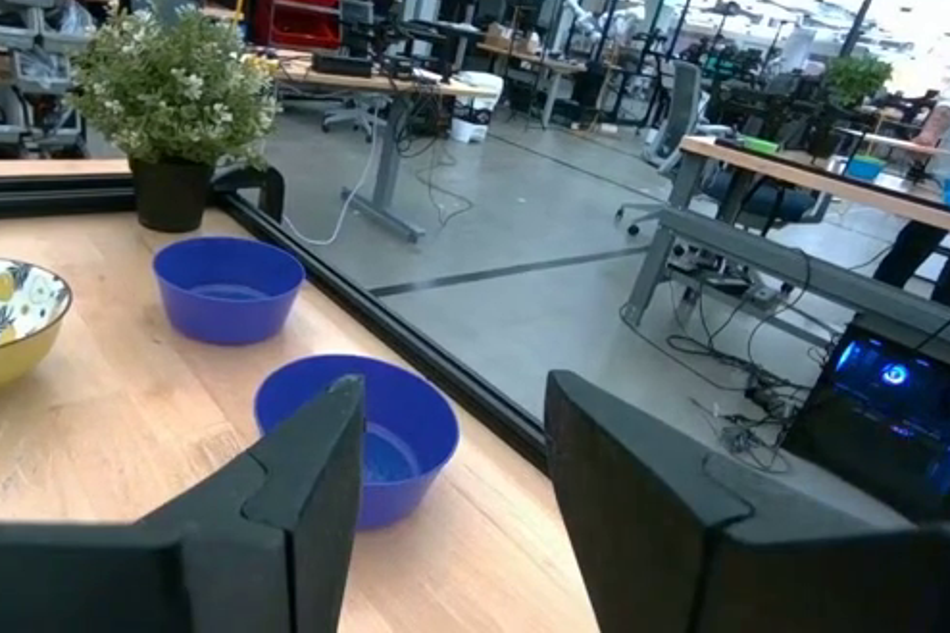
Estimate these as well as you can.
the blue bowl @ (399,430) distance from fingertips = 30.6 cm
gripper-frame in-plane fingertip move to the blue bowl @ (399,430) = left by 0.6 cm, down by 17.5 cm
